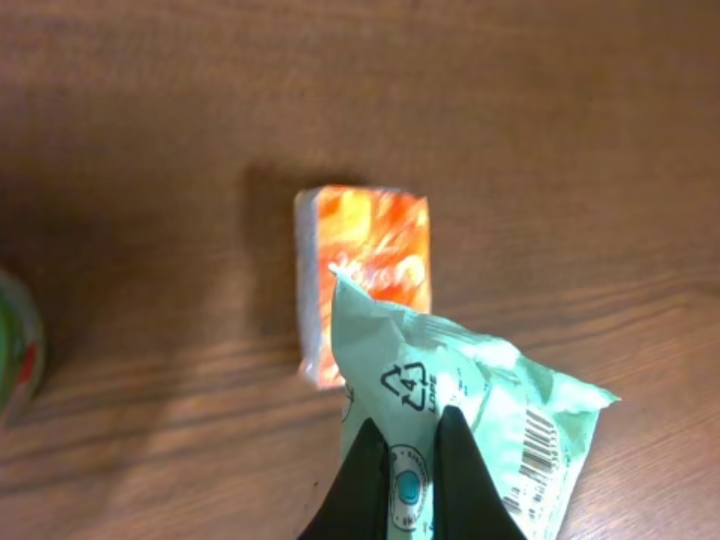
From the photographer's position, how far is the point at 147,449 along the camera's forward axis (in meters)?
0.18

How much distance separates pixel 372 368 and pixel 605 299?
0.24 m

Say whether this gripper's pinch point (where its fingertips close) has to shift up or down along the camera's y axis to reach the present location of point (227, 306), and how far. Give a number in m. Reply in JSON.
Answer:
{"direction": "up", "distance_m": 0.020}

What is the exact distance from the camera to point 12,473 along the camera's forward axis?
0.538 ft

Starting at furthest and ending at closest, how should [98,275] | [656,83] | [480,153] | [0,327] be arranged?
[656,83], [480,153], [98,275], [0,327]

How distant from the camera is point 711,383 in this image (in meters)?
0.30

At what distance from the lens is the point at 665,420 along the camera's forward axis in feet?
0.93

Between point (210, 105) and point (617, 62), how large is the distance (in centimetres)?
26.5

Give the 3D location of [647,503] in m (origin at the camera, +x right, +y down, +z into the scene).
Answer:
(0.168, 0.137, 0.269)

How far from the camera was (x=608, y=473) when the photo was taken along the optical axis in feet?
0.85

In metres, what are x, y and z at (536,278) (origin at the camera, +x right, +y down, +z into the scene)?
(0.096, 0.004, 0.257)

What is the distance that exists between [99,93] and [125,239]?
0.06 metres

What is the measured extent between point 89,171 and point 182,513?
0.419 ft

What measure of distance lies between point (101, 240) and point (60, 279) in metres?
0.02

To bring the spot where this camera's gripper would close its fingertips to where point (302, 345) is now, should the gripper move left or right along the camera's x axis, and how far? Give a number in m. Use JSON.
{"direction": "left", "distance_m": 0.030}

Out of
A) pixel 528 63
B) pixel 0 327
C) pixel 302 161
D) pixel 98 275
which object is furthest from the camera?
pixel 528 63

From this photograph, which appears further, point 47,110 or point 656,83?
point 656,83

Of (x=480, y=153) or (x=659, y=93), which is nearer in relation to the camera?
(x=480, y=153)

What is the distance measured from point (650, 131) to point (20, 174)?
13.71 inches

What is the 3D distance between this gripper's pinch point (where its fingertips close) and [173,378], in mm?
117

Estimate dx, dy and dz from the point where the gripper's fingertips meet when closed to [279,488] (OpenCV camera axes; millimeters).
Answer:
(-38, 52, 99)

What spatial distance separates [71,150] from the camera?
18.2 centimetres

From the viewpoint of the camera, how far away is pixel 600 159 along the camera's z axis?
0.953 ft

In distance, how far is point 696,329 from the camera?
0.31 metres

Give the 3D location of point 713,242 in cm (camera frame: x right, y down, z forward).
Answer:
(25.4, -2.0, 32.6)

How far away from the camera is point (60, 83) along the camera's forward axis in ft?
0.60

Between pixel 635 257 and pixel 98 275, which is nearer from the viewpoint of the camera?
pixel 98 275
